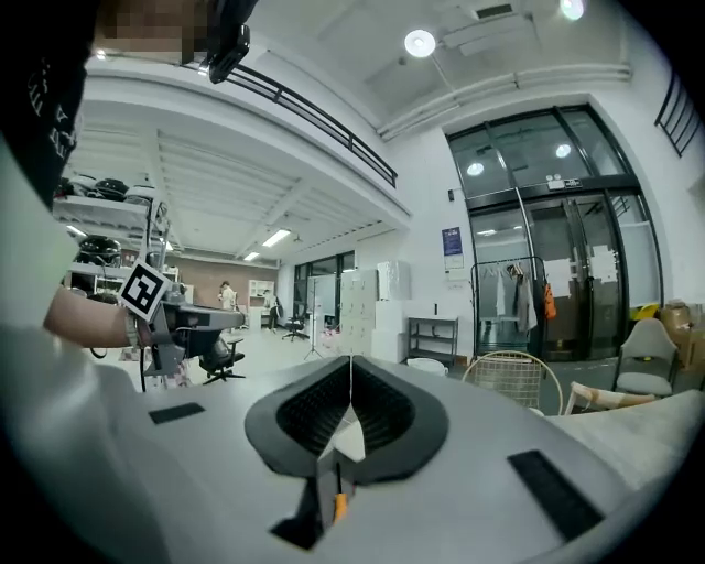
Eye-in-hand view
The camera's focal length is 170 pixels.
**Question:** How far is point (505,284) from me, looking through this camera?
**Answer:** 1.87 m

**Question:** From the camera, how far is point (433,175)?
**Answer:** 2.66 m

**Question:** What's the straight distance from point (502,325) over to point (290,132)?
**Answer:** 3.60 m

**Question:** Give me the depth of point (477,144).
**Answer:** 2.30 m

